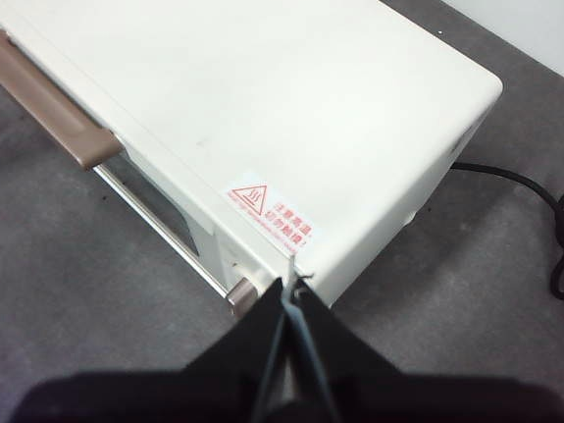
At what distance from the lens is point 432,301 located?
42.3 cm

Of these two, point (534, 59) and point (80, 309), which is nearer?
point (80, 309)

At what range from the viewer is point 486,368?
0.398 metres

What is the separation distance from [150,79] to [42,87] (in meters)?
0.070

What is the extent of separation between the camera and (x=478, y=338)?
41.0 centimetres

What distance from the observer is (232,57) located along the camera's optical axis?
27.7cm

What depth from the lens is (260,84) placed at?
0.269 m

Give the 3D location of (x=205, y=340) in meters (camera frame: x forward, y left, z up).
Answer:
(0.399, 0.068, -0.115)

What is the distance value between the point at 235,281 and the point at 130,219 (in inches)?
7.87

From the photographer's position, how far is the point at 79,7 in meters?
0.288

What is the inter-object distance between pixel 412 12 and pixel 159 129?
0.480 meters

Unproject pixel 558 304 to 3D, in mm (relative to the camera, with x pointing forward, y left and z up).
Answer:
(427, -268, -90)

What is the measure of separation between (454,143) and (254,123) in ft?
0.399

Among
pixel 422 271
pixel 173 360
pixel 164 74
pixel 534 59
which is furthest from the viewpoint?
pixel 534 59

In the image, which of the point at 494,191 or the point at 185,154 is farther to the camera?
the point at 494,191

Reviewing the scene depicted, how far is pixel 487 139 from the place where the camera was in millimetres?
509

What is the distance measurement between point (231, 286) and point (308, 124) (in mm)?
134

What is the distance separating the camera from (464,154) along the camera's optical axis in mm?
498

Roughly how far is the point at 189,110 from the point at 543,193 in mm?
392

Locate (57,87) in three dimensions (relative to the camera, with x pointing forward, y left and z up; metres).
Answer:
(0.281, 0.141, 0.078)

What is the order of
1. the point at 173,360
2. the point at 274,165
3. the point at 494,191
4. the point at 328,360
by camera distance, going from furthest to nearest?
1. the point at 494,191
2. the point at 173,360
3. the point at 274,165
4. the point at 328,360

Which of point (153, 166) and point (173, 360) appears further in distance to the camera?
point (173, 360)

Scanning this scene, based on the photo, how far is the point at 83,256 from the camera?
1.398ft
